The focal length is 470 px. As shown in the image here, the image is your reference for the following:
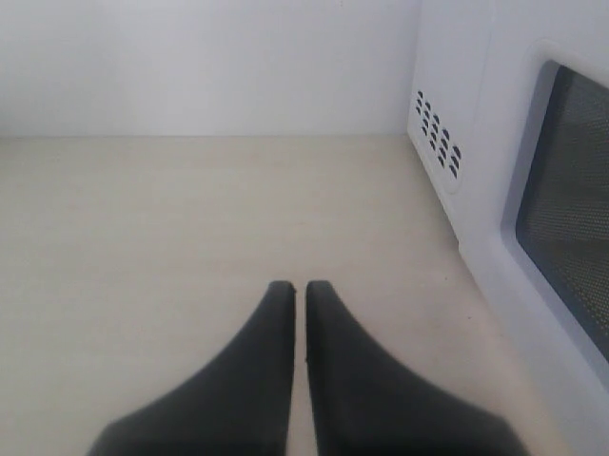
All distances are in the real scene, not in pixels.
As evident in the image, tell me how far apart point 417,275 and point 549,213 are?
0.460ft

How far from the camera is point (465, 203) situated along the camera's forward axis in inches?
15.97

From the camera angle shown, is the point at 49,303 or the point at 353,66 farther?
the point at 353,66

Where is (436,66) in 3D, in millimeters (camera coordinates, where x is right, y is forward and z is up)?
(141, 496, 149)

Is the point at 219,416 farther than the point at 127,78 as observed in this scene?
No

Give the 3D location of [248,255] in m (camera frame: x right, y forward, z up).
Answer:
(-0.051, 0.442, -0.046)

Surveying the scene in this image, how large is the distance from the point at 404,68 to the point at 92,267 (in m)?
0.437

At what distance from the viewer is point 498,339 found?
352 mm

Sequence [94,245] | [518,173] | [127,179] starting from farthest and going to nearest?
1. [127,179]
2. [94,245]
3. [518,173]

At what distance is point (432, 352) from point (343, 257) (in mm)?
124

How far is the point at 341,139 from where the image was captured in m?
0.663

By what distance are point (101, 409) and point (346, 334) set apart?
28.0 cm

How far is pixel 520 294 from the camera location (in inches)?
12.54

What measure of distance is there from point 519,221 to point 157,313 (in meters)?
0.286

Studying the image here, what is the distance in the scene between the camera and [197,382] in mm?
71

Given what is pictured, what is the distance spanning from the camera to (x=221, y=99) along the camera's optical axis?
0.639 m

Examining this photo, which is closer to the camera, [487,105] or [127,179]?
[487,105]

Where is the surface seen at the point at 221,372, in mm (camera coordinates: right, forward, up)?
(-13, 73, -26)

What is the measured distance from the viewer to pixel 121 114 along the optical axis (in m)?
0.655

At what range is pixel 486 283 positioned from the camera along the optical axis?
372 mm

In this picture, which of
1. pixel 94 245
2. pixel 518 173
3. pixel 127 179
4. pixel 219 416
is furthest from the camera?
pixel 127 179

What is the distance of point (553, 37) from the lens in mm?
273

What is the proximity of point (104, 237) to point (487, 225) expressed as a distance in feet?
1.167
